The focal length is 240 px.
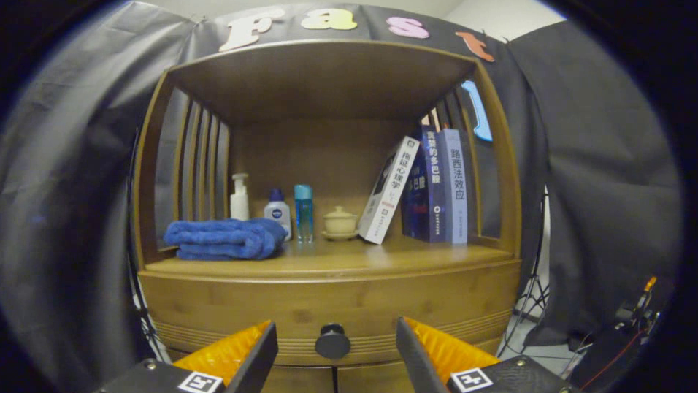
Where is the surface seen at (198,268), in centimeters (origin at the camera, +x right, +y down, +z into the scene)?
(-19.6, 9.9, 25.2)

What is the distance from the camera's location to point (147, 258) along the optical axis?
0.237 m

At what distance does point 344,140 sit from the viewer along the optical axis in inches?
25.46

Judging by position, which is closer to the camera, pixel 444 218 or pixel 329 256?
pixel 329 256

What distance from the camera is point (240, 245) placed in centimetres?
30.2

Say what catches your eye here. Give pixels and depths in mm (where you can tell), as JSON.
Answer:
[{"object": "countertop", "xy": [377, 256]}, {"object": "folded blue towel", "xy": [224, 239], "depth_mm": 292}, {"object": "small lidded cup", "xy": [340, 221], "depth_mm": 499}, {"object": "white pump bottle", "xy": [239, 197], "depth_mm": 517}, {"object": "tripod", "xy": [531, 303]}]

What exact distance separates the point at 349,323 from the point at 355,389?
13.3 centimetres

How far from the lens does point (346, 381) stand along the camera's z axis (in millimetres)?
221

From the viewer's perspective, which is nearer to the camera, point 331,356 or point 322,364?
point 331,356

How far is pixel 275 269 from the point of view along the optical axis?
0.256 metres

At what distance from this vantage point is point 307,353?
0.734 feet

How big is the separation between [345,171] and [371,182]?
2.97 inches

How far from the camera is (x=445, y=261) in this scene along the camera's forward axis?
283 mm

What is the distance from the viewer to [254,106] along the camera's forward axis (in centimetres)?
51.0

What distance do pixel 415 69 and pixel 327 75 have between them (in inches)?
6.65

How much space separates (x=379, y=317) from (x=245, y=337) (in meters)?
0.182

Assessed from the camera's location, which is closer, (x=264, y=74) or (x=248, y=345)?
(x=248, y=345)

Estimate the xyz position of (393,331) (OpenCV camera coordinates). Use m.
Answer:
(0.056, 0.181, 0.239)
